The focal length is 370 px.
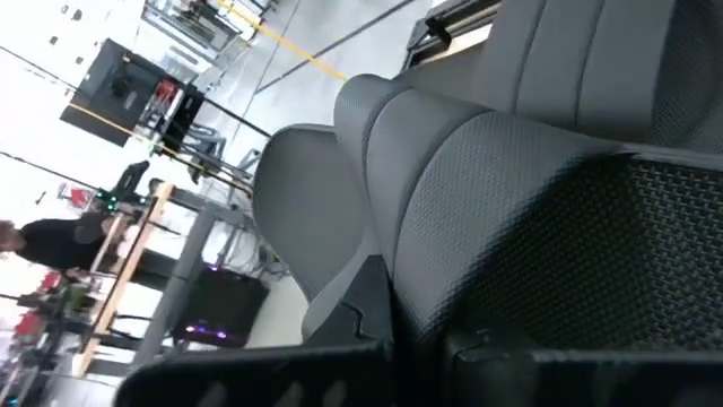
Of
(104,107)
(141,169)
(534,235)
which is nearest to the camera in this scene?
(534,235)

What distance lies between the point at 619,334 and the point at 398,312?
46 mm

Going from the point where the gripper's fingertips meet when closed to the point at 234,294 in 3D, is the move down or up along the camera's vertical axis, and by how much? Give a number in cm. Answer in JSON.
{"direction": "down", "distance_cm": 55.4}

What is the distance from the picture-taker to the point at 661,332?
0.240 feet

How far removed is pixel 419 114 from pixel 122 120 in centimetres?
269.9

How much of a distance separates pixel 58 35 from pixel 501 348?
4.103 m

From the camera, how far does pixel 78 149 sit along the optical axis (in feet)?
9.496

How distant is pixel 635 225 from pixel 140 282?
2.857 metres

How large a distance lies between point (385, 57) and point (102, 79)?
1.791 metres

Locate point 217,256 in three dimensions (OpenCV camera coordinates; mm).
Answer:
(-1089, 361, 2701)

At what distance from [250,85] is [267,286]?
275.3 cm

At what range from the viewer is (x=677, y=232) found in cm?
7.1

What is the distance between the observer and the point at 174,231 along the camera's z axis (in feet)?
8.283

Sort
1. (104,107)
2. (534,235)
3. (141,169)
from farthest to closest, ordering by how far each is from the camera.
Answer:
(141,169), (104,107), (534,235)

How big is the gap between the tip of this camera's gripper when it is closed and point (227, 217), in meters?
2.657

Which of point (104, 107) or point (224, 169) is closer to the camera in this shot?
point (104, 107)

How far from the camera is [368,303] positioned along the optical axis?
0.247 feet

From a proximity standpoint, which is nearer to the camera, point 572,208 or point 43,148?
point 572,208

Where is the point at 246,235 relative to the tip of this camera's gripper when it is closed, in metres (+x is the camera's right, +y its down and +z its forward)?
(-0.910, 0.198, 2.686)

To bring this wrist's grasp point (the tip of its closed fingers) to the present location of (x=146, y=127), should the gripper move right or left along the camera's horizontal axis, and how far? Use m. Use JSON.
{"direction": "left", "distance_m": 1.416}

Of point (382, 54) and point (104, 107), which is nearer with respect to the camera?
point (104, 107)

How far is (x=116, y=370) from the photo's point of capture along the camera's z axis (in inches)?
88.40

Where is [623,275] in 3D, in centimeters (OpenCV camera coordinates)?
(5.3, 1.4, 7.4)

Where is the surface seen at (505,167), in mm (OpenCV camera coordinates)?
(29, -8, 76)

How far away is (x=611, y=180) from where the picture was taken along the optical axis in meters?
0.071

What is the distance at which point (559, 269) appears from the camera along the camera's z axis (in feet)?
0.242

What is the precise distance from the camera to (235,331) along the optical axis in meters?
2.426
